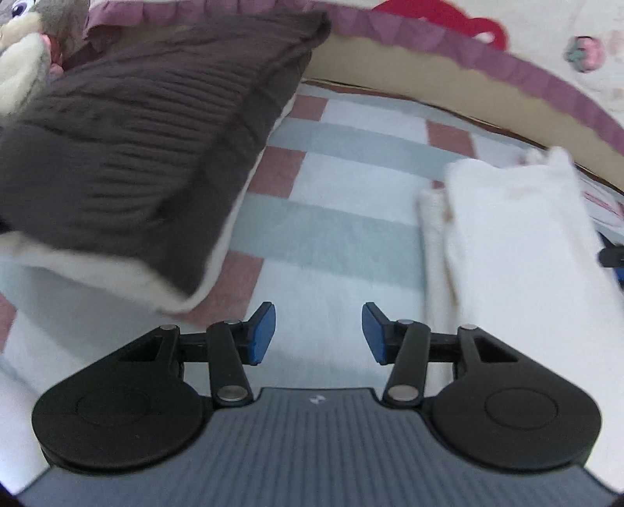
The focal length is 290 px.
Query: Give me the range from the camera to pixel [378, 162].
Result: Its depth is about 0.328 m.
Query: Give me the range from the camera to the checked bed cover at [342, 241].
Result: Its depth is about 0.268 m.
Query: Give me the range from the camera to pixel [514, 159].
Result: Its depth is about 0.352 m.
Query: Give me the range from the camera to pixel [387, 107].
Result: Its depth is about 0.383 m.
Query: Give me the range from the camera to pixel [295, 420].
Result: Its depth is about 0.055 m.
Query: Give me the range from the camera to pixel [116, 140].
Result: Its depth is about 0.142 m.
